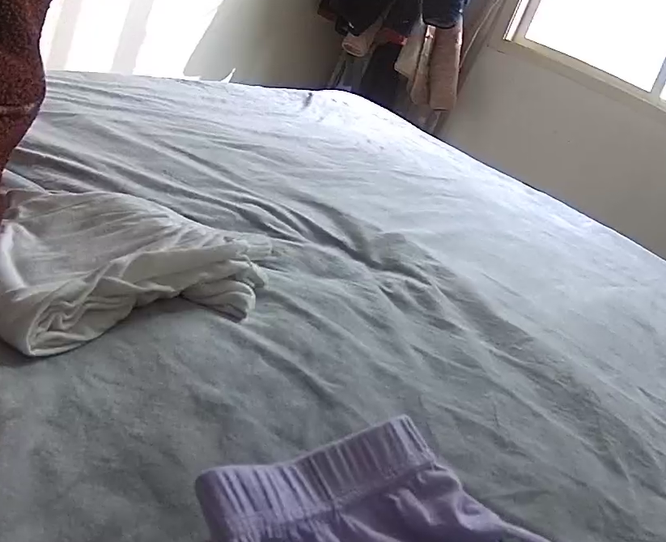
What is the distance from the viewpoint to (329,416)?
28.6 centimetres

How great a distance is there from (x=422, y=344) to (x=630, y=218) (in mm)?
2296

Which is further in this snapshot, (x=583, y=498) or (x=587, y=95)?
(x=587, y=95)

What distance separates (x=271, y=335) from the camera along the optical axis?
0.34m

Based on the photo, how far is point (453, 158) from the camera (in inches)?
56.68

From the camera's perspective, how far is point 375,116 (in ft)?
5.13

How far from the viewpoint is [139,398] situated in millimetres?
252

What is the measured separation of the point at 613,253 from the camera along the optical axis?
3.608ft

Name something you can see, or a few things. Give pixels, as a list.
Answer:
- crumpled white garment (99, 267)

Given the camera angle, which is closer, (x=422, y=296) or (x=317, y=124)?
(x=422, y=296)

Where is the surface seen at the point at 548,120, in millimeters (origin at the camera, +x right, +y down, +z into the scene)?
(904, -688, 2471)

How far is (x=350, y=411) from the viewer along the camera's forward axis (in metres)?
0.29

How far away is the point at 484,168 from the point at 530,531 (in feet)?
4.41

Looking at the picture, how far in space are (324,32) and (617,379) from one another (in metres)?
2.43

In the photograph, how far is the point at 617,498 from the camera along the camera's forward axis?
30.3 centimetres

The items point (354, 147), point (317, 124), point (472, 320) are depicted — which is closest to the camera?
point (472, 320)

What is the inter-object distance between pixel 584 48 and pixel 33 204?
8.663 ft

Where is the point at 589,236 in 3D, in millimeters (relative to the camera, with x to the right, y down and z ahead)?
(534, -91, 1202)
